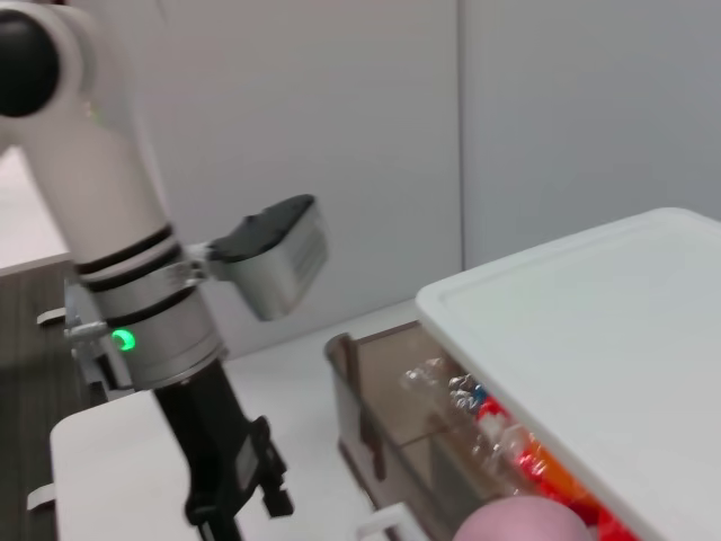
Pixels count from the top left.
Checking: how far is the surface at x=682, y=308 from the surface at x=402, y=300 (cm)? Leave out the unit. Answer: 60.3
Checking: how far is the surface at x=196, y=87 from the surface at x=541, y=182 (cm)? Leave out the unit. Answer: 42.7
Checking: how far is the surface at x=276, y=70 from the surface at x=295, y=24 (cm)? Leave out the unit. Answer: 5.4
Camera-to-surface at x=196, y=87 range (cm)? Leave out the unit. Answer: 75.7
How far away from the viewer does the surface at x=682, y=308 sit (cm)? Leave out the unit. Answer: 40.4
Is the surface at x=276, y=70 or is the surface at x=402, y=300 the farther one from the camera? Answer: surface at x=402, y=300
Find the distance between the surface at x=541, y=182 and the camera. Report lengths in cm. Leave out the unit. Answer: 86.7
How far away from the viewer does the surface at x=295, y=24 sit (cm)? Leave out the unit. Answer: 77.3
